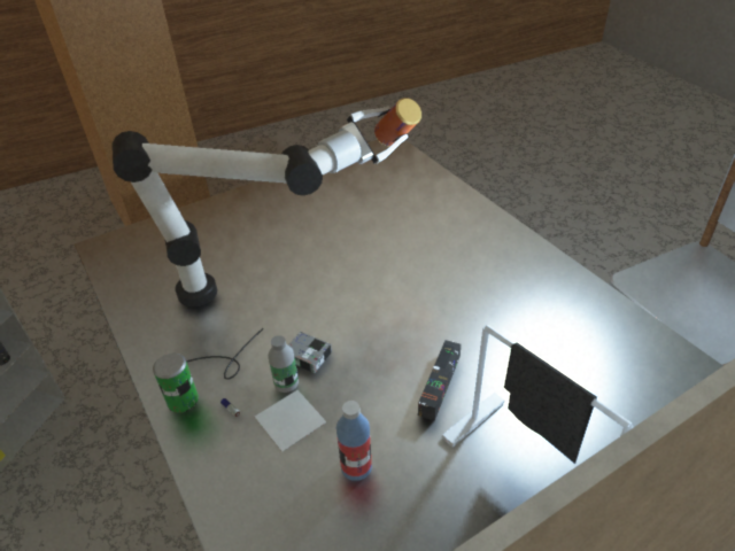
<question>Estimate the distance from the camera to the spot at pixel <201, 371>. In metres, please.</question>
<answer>Approximately 1.37 m.</answer>
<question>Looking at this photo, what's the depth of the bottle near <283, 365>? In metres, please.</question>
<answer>Approximately 1.26 m.</answer>
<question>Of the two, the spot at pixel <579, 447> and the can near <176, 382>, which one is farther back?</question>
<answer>The can near <176, 382>.</answer>
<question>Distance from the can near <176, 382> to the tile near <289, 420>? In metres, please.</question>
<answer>Approximately 0.24 m.</answer>
